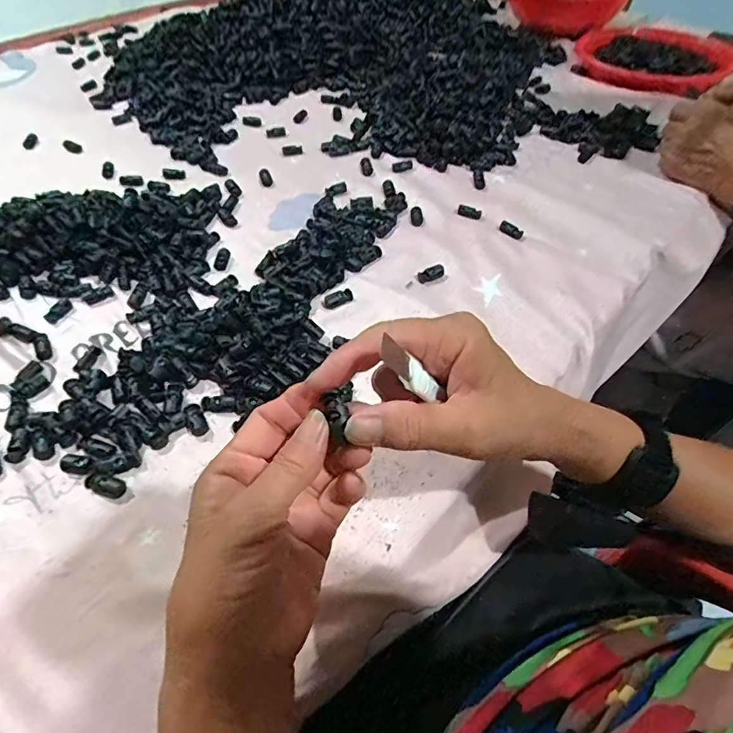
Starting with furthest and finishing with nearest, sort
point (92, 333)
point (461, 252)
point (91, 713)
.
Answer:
point (461, 252), point (92, 333), point (91, 713)

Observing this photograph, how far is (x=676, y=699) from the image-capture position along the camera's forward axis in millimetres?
189

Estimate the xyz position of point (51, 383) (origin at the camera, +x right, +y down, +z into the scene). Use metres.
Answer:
(-0.263, 0.016, 0.409)

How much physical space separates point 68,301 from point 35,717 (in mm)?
348

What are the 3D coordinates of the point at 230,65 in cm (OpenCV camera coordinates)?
(-20.7, -46.2, 77.8)

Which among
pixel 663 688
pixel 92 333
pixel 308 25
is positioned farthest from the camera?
pixel 308 25

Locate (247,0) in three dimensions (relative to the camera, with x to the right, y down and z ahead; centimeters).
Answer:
(-19.0, -58.8, 82.0)

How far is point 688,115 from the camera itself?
1.864 feet

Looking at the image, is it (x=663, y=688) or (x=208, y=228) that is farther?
(x=208, y=228)

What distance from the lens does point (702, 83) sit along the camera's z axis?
71.5cm

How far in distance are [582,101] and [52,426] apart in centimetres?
85.6

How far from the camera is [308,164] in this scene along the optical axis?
25.04 inches

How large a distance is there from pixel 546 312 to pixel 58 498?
426 millimetres

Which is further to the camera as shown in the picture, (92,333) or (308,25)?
(308,25)

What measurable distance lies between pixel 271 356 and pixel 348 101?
1.697 ft

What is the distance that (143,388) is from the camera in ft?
1.287

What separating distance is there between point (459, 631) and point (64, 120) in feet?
2.717

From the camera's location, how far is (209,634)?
0.606ft

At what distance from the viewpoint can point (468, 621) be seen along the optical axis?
316 mm

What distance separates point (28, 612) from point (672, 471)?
15.61 inches

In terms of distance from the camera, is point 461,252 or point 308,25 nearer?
point 461,252

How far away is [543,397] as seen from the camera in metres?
0.254

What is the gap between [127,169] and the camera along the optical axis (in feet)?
2.072
